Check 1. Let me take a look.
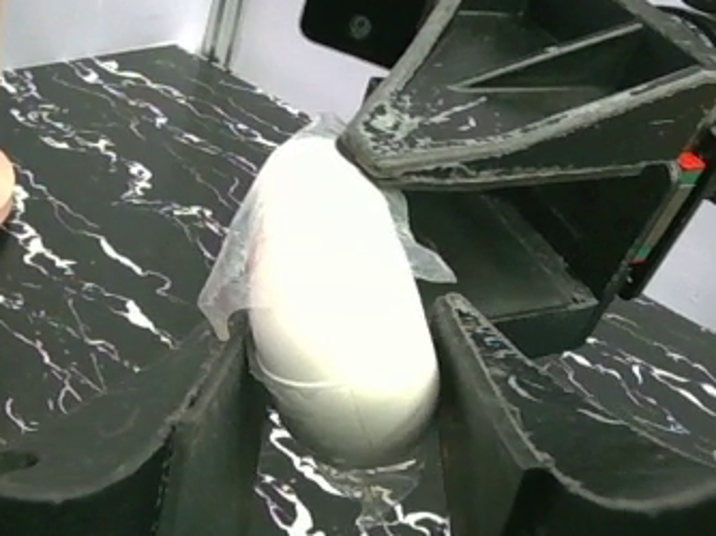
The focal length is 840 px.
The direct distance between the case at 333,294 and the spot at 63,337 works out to 0.43 m.
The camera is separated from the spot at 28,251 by 0.56 m.
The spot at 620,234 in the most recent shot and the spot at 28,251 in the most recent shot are 0.47 m apart.
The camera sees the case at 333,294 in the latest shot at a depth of 0.12 m.
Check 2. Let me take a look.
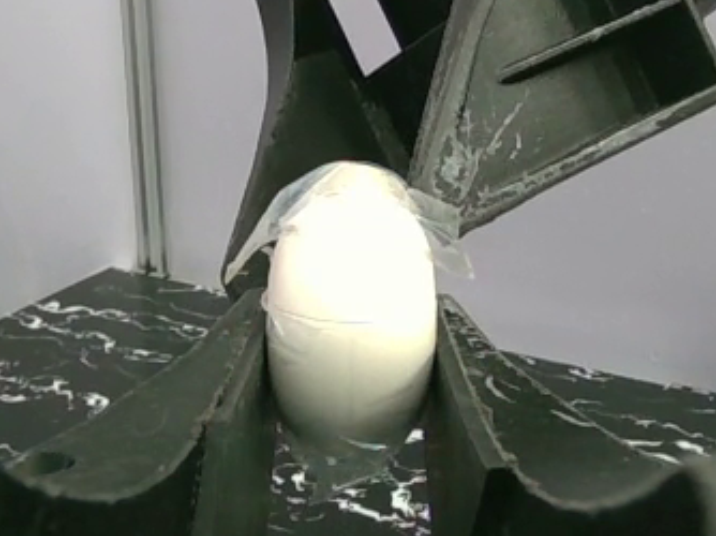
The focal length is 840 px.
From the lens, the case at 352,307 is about 0.11 m away.
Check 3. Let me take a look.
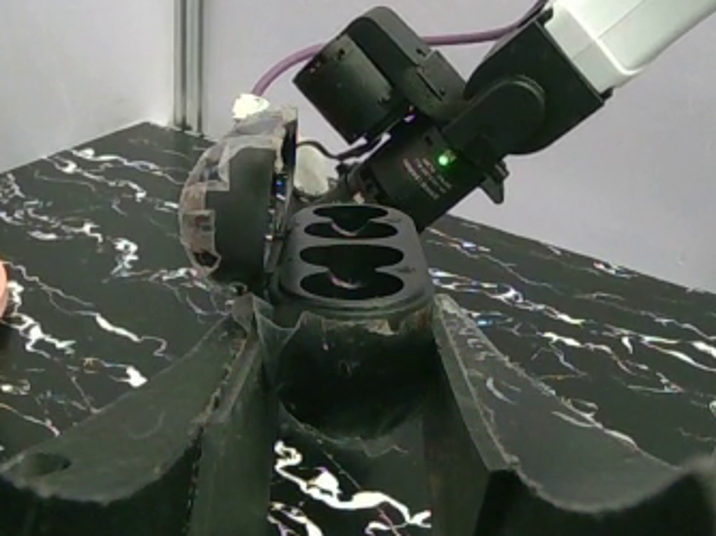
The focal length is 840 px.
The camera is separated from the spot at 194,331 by 0.64 m.
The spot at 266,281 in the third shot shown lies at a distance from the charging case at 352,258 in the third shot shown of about 0.02 m.
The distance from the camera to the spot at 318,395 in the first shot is 0.11 m.
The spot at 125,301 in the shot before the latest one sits 0.93 m from the camera.
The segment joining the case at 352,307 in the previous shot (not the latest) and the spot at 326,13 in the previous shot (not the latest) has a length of 0.17 m.
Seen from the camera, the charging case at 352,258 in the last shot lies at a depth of 0.14 m.
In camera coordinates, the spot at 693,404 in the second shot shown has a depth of 0.74 m.
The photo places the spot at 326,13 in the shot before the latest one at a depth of 0.25 m.
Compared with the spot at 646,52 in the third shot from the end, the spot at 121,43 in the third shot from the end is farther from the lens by 0.72 m.
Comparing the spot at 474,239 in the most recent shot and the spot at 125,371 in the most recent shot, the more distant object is the spot at 474,239 in the most recent shot.
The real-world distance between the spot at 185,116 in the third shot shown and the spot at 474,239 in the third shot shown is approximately 0.44 m.
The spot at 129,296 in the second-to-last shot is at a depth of 0.94 m.
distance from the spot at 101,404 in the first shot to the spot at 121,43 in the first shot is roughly 0.88 m
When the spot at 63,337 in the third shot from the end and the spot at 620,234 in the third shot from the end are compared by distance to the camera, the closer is the spot at 620,234 in the third shot from the end.
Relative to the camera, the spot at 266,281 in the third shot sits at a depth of 0.13 m.
